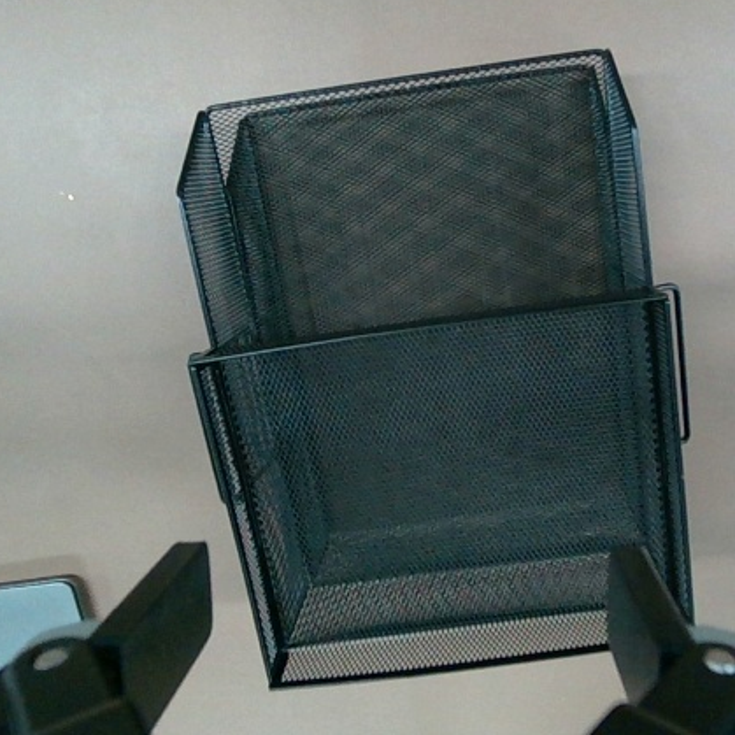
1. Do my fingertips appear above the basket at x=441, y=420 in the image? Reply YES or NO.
NO.
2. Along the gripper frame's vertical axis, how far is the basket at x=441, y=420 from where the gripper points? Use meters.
0.057 m down.
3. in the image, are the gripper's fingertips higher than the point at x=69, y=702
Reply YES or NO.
YES.
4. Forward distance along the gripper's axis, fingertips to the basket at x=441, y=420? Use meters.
0.339 m.
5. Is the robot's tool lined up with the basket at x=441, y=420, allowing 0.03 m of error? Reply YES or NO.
NO.
